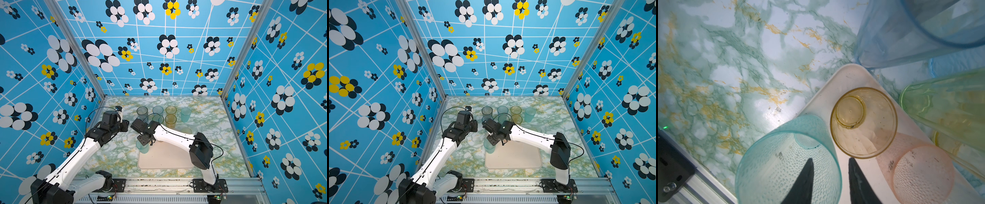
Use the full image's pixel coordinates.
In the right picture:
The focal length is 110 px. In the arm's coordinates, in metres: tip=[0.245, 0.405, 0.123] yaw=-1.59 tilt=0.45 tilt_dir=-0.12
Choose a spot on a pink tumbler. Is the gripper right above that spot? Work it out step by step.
Pink tumbler: at (919, 169)
Spot straight below the gripper: (826, 127)
Gap right in the picture ≈ 0.135 m
Gap up in the picture ≈ -0.049 m
Picture right, in the arm's axes = (cos(yaw), sin(yaw)) = (cos(-1.59), sin(-1.59)) = (-0.019, -1.000)
Picture up, in the arm's axes = (-sin(yaw), cos(yaw)) = (1.000, -0.019)
Move = gap right · picture right + gap up · picture up = 0.135 · (-0.019, -1.000) + (-0.049) · (1.000, -0.019) = (-0.052, -0.134) m
Target = tip + move = (0.245, 0.405) + (-0.052, -0.134) = (0.193, 0.271) m
Distance to move = √((-0.052)² + (-0.134)²) = 0.144 m
Lined up (within 0.02 m)? 0.144 ≥ 0.02, so no
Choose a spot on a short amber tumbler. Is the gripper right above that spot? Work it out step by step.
Short amber tumbler: at (865, 123)
Spot straight below the gripper: (826, 127)
Gap right in the picture ≈ 0.063 m
Gap up in the picture ≈ 0.011 m
Picture right, in the arm's axes = (cos(yaw), sin(yaw)) = (cos(-1.59), sin(-1.59)) = (-0.019, -1.000)
Picture up, in the arm's axes = (-sin(yaw), cos(yaw)) = (1.000, -0.019)
Move = gap right · picture right + gap up · picture up = 0.063 · (-0.019, -1.000) + 0.011 · (1.000, -0.019) = (0.010, -0.063) m
Target = tip + move = (0.245, 0.405) + (0.010, -0.063) = (0.255, 0.342) m
Distance to move = √(0.010² + (-0.063)²) = 0.064 m
Lined up (within 0.02 m)? 0.064 ≥ 0.02, so no
